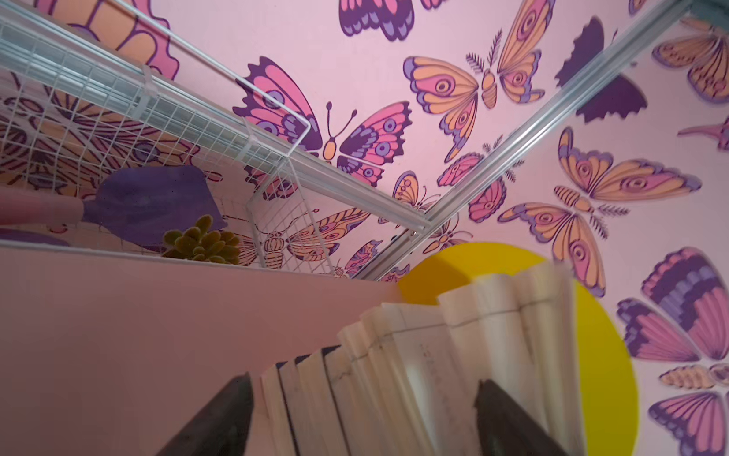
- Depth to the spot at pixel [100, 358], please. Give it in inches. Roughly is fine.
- ~4 inches
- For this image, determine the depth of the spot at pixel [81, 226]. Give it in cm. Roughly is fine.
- ~20 centimeters
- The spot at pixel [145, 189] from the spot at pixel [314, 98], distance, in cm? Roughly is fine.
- ~19 centimeters
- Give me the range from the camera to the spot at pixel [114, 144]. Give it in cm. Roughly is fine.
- ~27 centimeters
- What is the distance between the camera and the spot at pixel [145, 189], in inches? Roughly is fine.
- ~9 inches
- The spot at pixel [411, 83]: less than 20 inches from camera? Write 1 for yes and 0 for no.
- 1
